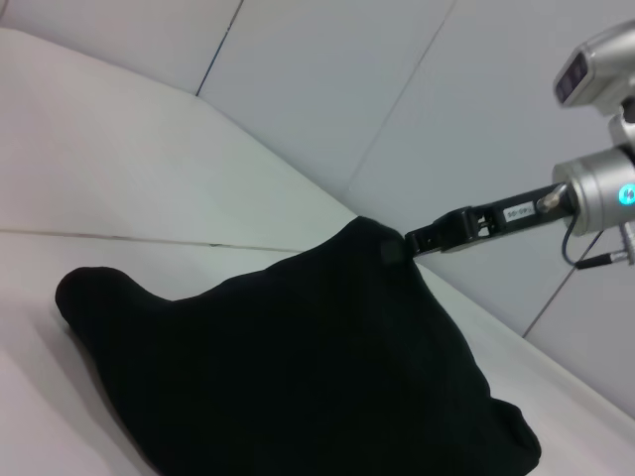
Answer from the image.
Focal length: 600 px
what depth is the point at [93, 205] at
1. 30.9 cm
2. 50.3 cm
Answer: 2
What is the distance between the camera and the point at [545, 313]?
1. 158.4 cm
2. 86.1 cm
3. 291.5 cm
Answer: 2
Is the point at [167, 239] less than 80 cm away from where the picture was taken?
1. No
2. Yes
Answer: 2
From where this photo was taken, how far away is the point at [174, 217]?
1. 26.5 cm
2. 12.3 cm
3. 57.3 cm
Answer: 3
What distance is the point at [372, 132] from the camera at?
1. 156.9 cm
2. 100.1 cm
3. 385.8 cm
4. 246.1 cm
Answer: 2
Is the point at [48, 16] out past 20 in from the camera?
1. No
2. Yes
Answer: 2
